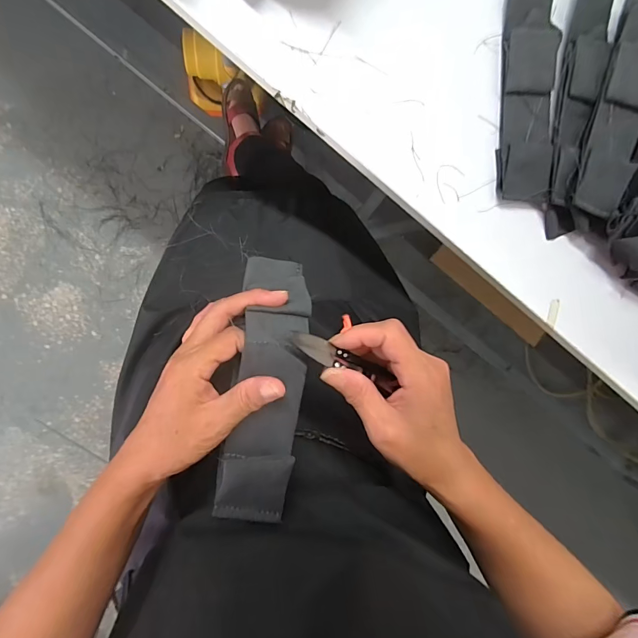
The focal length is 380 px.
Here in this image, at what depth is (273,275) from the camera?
285 millimetres

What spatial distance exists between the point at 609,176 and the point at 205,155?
3.124 feet

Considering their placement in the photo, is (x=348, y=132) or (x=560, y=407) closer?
(x=348, y=132)

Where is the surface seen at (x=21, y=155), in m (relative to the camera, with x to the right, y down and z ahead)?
(-0.793, -0.438, 0.945)

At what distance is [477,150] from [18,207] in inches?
44.78

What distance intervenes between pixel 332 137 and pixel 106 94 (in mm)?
942

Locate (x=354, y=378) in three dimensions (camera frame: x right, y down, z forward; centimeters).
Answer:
(2.2, 3.7, 24.8)

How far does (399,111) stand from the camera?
0.345m

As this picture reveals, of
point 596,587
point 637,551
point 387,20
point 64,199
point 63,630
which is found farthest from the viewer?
point 637,551

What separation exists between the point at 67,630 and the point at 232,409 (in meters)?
0.162

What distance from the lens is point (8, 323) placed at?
1000mm

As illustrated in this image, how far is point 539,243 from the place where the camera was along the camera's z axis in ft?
1.280

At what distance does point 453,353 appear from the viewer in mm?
1266

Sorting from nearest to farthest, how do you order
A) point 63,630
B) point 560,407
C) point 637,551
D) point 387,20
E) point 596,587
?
1. point 63,630
2. point 596,587
3. point 387,20
4. point 560,407
5. point 637,551

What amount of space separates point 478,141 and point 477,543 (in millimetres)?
338

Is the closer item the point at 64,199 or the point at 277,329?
the point at 277,329

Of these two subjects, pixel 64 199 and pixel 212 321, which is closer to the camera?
pixel 212 321

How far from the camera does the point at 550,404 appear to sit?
1240 mm

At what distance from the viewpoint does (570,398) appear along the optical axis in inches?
46.77

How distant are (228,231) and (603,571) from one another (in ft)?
6.467

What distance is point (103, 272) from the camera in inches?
40.08

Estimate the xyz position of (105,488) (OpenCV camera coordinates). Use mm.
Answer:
(-132, 103, 234)

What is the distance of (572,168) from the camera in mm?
354
